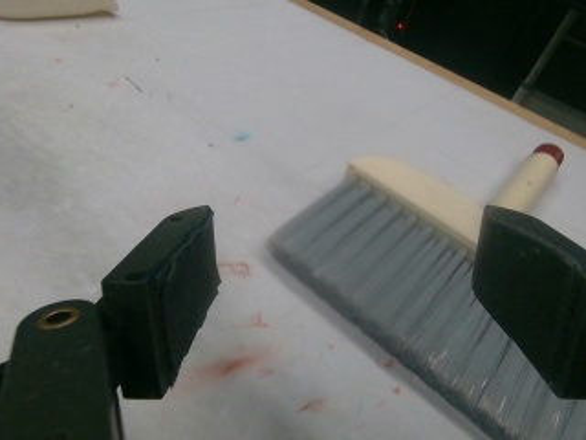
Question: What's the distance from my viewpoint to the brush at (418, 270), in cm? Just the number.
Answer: 17.5

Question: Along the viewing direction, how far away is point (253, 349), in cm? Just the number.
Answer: 15.0

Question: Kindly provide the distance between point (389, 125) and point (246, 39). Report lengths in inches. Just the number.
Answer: 6.5

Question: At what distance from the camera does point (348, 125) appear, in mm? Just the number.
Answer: 293

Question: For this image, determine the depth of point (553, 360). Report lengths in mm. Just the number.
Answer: 73

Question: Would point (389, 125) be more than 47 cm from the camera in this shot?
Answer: no

